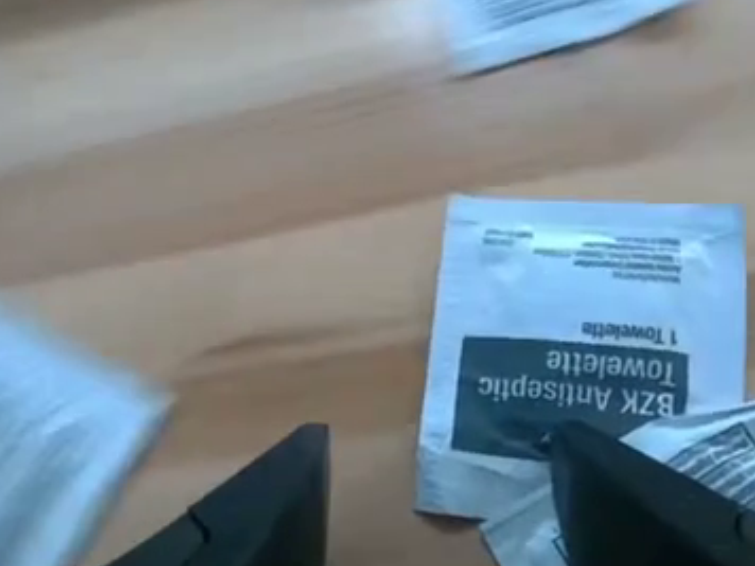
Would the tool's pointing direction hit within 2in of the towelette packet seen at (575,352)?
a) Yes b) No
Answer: a
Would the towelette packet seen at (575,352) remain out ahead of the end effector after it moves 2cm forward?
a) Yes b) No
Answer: b
